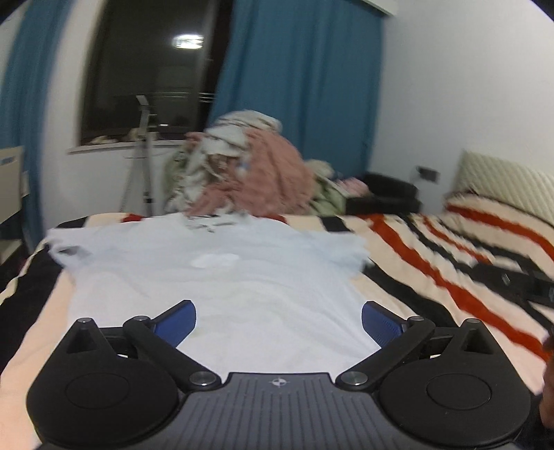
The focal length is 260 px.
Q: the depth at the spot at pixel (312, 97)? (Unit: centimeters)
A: 173.5
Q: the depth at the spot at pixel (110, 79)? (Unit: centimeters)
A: 125.9
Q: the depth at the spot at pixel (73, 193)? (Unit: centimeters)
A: 133.9
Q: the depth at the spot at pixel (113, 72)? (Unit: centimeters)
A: 124.9
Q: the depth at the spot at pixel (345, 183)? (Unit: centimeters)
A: 180.9
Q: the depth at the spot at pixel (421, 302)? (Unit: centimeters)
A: 47.7
